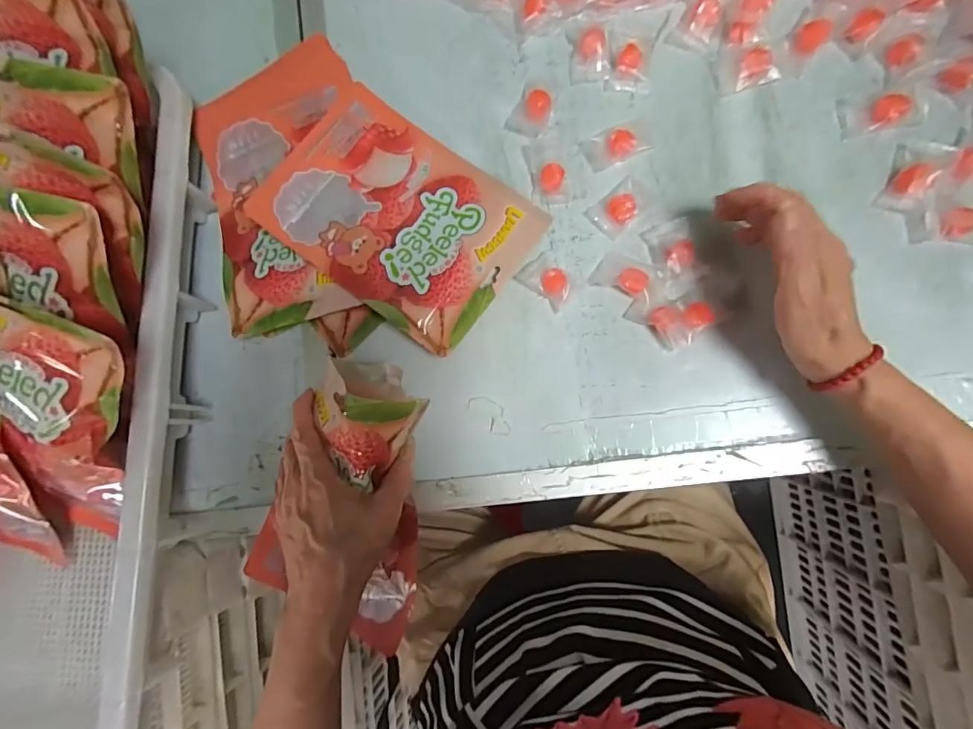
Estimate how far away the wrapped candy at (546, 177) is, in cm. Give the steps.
Opposite edges: (540, 141), (553, 204)
Real size ≈ 5.3 cm
Size in the image = √((553 − 540)² + (204 − 141)²) = 64 px
Focal length ≈ 450 px
Depth = focal length × real size ÷ size in the image = 450 × 5.3 ÷ 64 = 37.3 cm
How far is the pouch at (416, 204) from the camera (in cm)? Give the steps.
Opposite edges: (296, 145), (496, 291)
Real size ≈ 21.2 cm
Size in the image = √((496 − 296)² + (291 − 145)²) = 248 px
Depth = focal length × real size ÷ size in the image = 450 × 21.2 ÷ 248 = 38.5 cm
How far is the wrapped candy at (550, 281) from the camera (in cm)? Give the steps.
Opposite edges: (528, 261), (570, 295)
Real size ≈ 4.5 cm
Size in the image = √((570 − 528)² + (295 − 261)²) = 54 px
Depth = focal length × real size ÷ size in the image = 450 × 4.5 ÷ 54 = 37.5 cm
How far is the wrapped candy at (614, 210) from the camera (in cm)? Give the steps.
Opposite edges: (597, 228), (646, 188)
Real size ≈ 5.2 cm
Size in the image = √((646 − 597)² + (228 − 188)²) = 63 px
Depth = focal length × real size ÷ size in the image = 450 × 5.2 ÷ 63 = 37.1 cm
